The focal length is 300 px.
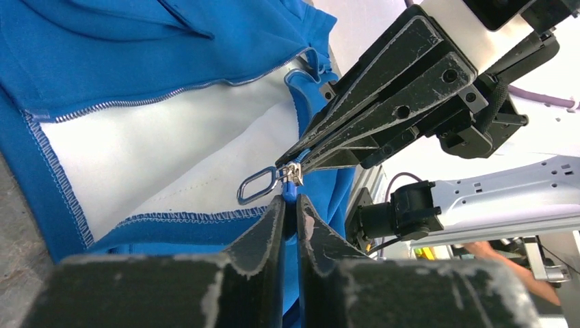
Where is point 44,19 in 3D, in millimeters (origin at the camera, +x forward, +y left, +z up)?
(191, 163, 95)

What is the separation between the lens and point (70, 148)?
0.188m

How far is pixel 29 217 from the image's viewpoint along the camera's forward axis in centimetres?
16.4

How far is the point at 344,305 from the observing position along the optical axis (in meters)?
0.031

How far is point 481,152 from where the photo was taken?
0.294m

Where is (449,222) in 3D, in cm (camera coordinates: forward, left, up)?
(46.1, -24.2, -9.0)

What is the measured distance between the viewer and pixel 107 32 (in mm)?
218

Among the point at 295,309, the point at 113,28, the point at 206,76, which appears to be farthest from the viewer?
the point at 206,76

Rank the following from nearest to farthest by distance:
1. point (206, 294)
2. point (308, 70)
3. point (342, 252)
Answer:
point (206, 294) < point (342, 252) < point (308, 70)

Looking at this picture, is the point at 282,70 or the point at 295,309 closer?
the point at 295,309

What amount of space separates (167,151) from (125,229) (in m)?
0.097

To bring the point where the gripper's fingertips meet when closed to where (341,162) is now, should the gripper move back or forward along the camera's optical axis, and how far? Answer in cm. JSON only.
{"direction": "forward", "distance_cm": 7.0}

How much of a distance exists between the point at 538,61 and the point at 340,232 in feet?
0.892

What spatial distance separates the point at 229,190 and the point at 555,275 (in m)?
1.038

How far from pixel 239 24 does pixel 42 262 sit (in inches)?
12.76

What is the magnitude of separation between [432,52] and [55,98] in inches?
9.26

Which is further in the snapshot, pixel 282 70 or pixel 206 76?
pixel 282 70

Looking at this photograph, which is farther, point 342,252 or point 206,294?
point 342,252

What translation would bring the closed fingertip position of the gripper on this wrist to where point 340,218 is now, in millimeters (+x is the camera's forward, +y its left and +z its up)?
(267, -66, -57)

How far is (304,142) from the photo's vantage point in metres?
0.178

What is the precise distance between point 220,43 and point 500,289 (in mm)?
355

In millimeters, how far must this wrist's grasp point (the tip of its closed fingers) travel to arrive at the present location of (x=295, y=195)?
16

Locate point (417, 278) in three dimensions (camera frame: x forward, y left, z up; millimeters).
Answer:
(32, -14, -13)

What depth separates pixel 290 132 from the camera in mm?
397

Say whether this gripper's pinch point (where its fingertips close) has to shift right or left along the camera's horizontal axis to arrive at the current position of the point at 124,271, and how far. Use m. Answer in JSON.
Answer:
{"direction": "left", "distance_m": 0.017}

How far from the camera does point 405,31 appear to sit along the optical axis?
174 mm

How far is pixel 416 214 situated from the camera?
0.472 metres
